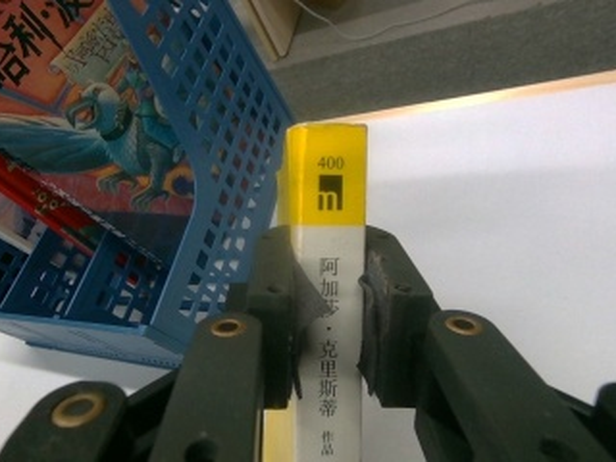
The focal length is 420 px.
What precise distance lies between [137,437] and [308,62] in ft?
5.725

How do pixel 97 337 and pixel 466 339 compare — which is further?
pixel 97 337

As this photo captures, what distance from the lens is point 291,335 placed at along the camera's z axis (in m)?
0.082

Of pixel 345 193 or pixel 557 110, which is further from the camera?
pixel 557 110

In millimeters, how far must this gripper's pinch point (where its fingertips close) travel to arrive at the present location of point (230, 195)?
221

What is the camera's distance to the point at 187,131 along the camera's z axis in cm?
28.0

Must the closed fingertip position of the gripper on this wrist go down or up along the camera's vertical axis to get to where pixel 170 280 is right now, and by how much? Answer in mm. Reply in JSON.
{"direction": "down", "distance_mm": 24}

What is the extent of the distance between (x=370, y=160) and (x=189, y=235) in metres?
0.175

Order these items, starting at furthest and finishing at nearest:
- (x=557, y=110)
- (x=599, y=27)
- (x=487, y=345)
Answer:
(x=599, y=27) → (x=557, y=110) → (x=487, y=345)

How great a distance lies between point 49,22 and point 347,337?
10.96 inches

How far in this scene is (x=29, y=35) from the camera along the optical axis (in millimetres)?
242

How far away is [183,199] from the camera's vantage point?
0.342m

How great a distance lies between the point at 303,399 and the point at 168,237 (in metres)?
0.266

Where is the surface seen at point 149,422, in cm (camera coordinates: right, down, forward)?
(-2.5, 3.0, 6.4)

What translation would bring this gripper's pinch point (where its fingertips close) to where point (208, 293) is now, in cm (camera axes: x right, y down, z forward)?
(-7.3, 3.8, 18.3)

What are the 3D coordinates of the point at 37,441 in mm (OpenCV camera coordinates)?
(-33, 26, 49)

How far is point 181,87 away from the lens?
278mm

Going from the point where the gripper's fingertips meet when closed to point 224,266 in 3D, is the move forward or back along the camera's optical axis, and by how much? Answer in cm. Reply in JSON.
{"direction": "forward", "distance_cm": 20.2}

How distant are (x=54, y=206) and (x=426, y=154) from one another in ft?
0.953

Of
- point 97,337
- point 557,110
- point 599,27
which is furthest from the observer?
point 599,27

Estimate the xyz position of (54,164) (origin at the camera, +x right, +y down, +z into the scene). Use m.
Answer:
(-0.161, -0.042, 0.256)

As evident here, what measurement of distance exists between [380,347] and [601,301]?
224 mm

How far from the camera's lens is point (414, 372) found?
81mm

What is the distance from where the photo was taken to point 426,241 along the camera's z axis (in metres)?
0.307

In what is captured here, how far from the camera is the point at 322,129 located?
0.291 ft

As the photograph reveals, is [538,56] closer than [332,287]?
No

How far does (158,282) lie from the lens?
358mm
